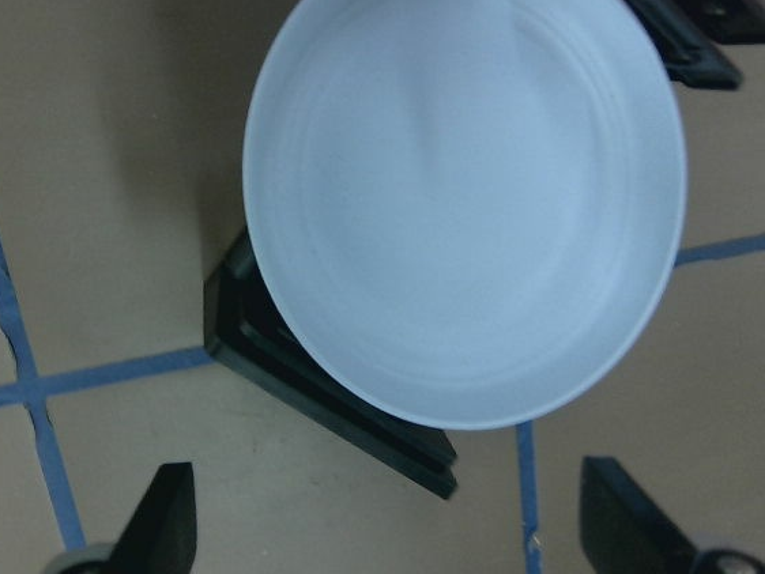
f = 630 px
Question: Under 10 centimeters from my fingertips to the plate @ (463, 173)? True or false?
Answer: false

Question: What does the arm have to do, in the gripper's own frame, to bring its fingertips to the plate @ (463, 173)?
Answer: 4.5 centimeters to the right, 7.7 centimeters up and 13.0 centimeters forward

